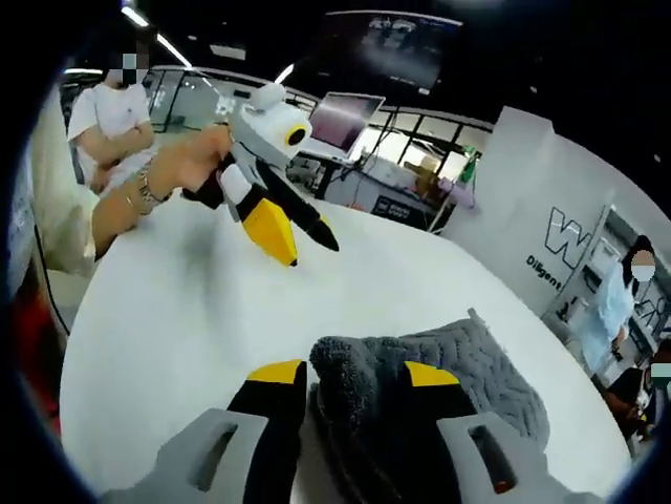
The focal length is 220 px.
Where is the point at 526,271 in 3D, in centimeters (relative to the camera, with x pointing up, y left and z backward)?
(-9.2, -199.6, -188.7)

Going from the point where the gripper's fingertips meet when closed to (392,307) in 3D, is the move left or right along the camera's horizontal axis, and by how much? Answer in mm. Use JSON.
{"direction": "right", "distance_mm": 52}

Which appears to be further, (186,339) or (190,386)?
(186,339)

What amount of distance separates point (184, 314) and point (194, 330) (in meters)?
0.020

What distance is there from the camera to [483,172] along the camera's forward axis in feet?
7.180

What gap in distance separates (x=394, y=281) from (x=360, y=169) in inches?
90.22

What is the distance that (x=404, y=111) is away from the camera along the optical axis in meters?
4.105

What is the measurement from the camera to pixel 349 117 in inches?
24.90

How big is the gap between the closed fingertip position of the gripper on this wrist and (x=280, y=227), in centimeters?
9.9

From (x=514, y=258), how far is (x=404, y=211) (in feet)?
4.645

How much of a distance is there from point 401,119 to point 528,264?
414.7 centimetres

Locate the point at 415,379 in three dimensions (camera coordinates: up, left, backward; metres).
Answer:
(-0.051, -0.030, -0.085)

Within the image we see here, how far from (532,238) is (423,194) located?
4.761 ft

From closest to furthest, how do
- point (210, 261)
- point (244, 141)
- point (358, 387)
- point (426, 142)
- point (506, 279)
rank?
point (358, 387) → point (244, 141) → point (210, 261) → point (506, 279) → point (426, 142)

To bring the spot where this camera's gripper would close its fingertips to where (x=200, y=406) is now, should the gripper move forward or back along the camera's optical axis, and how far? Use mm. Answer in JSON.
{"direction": "back", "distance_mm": 27}

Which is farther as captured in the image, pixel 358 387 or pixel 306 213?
pixel 306 213

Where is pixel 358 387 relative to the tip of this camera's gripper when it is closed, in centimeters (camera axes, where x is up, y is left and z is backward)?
(-0.7, 0.6, 2.9)

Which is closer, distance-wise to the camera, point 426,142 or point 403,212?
point 403,212

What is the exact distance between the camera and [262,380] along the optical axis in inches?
3.21

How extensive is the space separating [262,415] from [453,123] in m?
4.539

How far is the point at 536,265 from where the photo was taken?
5.897ft

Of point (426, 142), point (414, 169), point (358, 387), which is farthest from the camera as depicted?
point (426, 142)

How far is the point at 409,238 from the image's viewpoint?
0.674 m

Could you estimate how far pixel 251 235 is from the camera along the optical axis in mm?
148

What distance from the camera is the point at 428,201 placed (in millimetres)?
2568

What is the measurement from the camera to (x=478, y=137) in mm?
2807

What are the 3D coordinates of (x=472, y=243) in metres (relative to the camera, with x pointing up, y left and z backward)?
(0.241, -1.497, -2.369)
